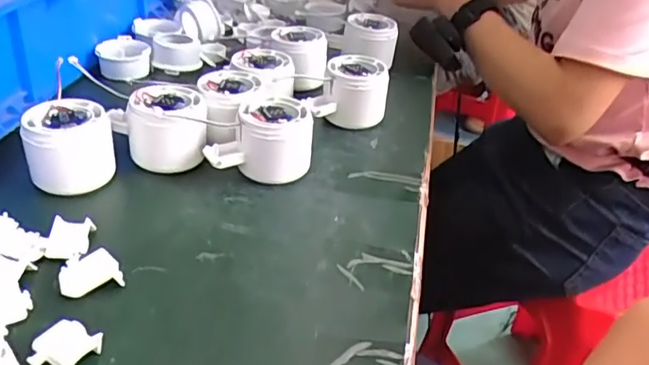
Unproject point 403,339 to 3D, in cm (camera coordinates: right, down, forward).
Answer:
(4.4, 8.7, 32.5)

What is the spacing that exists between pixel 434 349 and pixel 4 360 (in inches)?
35.73

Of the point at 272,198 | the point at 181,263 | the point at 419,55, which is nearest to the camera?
the point at 181,263

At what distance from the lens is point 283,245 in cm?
38.9

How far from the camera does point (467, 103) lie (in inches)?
88.66

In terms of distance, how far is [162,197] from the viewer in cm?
43.4

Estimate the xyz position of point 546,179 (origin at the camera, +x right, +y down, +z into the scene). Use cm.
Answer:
(30.4, -0.5, 79.9)

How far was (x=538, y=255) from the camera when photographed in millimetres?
789

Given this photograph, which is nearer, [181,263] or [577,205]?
[181,263]

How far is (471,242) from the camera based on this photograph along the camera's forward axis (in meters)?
0.820

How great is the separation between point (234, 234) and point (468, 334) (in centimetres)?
107.6

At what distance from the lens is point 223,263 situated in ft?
1.216

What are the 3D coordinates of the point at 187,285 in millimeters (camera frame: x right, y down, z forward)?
(-83, 62, 353)

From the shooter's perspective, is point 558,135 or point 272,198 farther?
point 558,135

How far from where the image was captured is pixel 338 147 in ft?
1.678

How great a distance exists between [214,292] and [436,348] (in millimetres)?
829

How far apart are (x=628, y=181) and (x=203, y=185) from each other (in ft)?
1.780

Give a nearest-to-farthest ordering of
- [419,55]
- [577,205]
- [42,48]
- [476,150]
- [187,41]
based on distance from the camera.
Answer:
[42,48] → [187,41] → [419,55] → [577,205] → [476,150]

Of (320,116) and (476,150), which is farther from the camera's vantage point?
(476,150)

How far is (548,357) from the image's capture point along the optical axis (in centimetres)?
85.0

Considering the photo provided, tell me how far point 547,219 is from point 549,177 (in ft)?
0.202

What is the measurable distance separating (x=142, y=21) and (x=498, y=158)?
0.512 m

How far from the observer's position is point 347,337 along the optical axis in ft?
1.072
